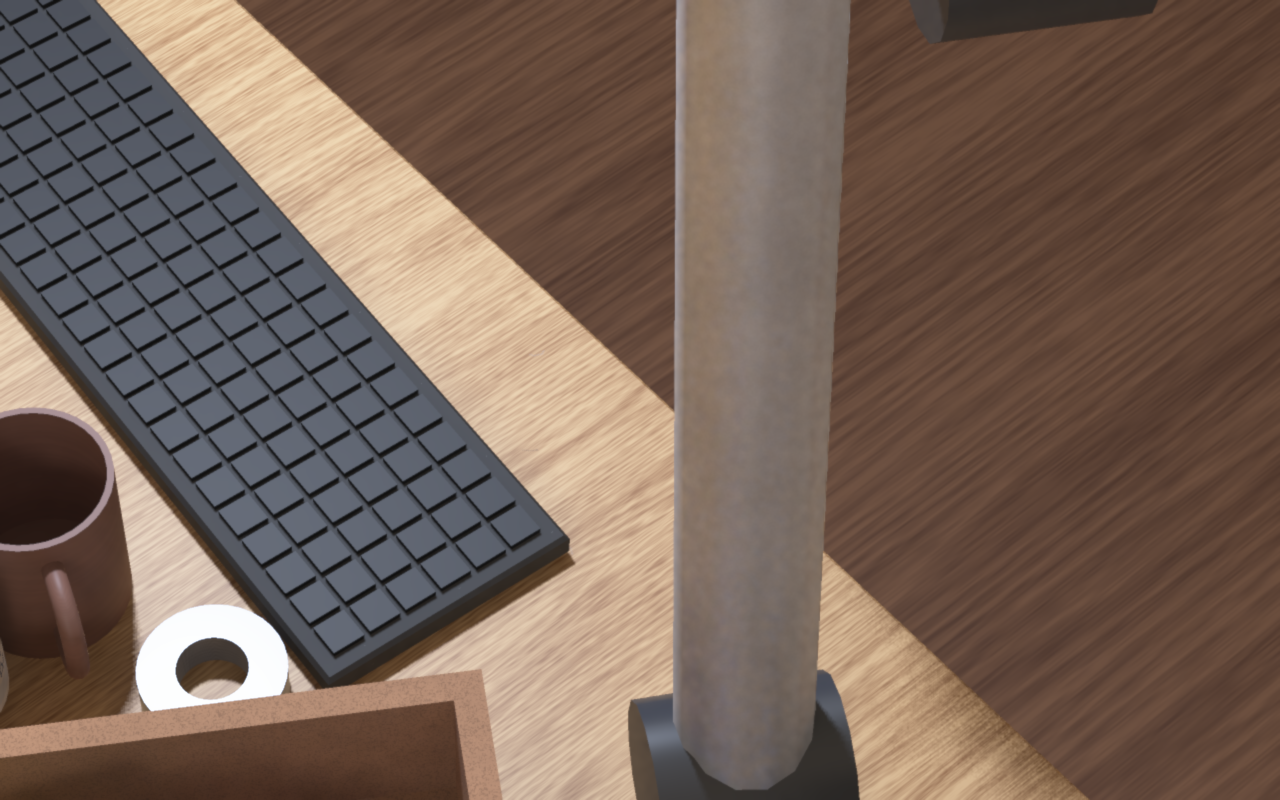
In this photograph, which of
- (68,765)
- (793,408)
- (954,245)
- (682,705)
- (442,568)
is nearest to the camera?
(793,408)

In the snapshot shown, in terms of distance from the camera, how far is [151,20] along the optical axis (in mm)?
1701

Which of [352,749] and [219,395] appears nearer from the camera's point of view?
[352,749]

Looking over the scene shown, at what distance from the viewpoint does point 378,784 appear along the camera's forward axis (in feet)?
4.699

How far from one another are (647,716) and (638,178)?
136.0 cm

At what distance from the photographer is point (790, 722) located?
1279 millimetres

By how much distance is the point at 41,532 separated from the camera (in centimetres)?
151.3

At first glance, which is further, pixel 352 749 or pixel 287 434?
pixel 287 434

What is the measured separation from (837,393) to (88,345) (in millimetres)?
1044

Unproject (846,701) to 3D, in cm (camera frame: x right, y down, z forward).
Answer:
(9.1, 13.2, 148.0)

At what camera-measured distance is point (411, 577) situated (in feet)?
4.889

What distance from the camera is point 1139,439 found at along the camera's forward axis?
2506 millimetres

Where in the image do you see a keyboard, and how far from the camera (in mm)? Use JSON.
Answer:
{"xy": [241, 359], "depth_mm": 1561}

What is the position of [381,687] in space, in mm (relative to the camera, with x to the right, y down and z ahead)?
(-106, 118, 1389)

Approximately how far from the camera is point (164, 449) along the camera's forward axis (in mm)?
1530

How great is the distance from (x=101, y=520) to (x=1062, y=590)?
1.134 m

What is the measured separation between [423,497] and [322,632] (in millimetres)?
83

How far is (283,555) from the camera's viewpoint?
1.498 metres
